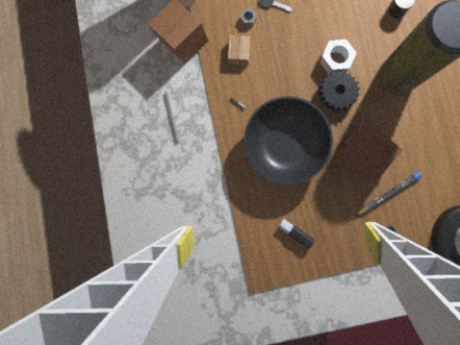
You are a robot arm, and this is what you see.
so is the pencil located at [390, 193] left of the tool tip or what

No.

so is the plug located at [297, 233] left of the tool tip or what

No.

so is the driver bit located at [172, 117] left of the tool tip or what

Yes.

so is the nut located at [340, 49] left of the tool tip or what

No.

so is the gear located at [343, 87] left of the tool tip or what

No.

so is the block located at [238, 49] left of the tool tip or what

Yes.

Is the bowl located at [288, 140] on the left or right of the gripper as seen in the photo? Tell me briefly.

Relative to the gripper, the bowl located at [288, 140] is on the right.

